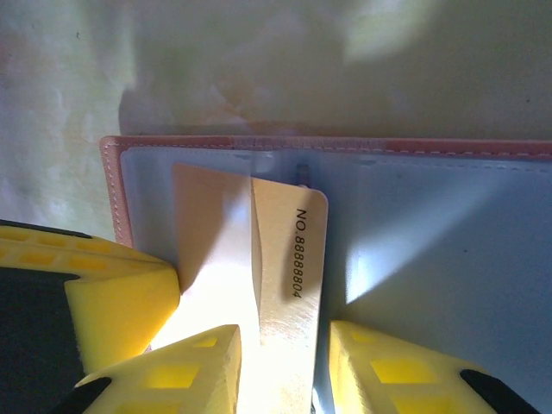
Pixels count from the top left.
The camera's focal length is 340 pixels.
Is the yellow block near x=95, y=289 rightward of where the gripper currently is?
Nope.
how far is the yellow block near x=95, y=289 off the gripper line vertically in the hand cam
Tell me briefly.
1.7 cm up in the tool frame.
